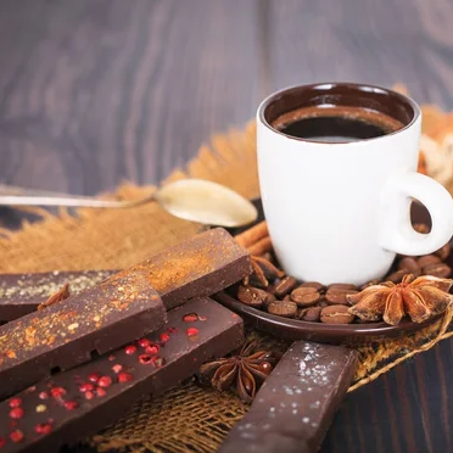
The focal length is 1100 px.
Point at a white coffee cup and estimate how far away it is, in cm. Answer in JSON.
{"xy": [345, 185], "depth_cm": 39.4}
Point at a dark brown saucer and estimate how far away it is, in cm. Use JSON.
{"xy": [344, 333], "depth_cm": 38.1}
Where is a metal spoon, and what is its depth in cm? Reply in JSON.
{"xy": [168, 199], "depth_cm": 48.2}
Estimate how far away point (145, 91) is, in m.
0.625
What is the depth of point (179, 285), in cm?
38.5
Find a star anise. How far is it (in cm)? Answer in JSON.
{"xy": [403, 300], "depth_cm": 39.0}
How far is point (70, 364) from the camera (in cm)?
36.4
